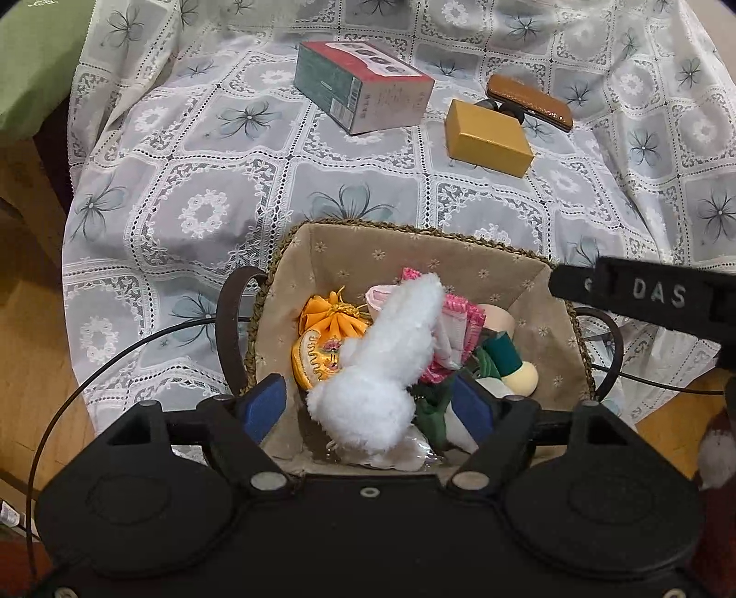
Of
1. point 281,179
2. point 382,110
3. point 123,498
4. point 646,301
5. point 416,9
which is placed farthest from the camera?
point 416,9

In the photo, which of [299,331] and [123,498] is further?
[299,331]

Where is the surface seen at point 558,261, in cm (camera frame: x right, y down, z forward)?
(17.1, -3.5, 27.8)

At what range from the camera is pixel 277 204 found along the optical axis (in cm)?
24.4

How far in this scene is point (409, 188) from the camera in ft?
0.88

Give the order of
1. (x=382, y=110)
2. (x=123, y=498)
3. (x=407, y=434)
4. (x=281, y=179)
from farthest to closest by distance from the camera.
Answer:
(x=382, y=110) → (x=281, y=179) → (x=407, y=434) → (x=123, y=498)

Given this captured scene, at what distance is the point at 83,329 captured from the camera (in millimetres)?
233

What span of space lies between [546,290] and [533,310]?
2.1 centimetres

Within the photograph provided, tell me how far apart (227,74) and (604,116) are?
557 mm

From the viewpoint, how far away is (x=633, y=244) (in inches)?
11.77

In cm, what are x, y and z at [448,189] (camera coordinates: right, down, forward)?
(6.5, -9.3, 27.4)

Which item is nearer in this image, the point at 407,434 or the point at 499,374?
the point at 407,434

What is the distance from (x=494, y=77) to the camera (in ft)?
1.46

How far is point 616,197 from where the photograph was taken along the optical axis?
334mm

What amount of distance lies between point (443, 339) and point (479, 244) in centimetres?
8.5

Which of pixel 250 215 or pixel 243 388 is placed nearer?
pixel 243 388

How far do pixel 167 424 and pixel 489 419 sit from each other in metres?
0.10

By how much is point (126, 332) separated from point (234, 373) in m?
0.18

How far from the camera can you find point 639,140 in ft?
1.16

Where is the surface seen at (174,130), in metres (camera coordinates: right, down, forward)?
(-0.196, -0.169, 0.271)

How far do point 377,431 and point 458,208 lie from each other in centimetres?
19.2

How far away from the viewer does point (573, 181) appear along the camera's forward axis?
34.2 centimetres

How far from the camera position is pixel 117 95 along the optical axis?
0.886 feet
